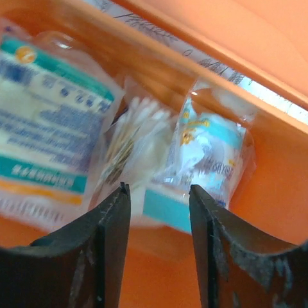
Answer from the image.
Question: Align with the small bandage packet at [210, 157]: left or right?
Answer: right

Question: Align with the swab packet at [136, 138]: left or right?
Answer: left

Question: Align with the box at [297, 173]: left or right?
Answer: right

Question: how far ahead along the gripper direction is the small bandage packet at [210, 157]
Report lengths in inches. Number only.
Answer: 1.8

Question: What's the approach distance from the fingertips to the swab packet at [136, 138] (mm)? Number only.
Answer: 57

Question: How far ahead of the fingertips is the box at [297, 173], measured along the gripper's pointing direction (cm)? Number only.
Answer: 2.4

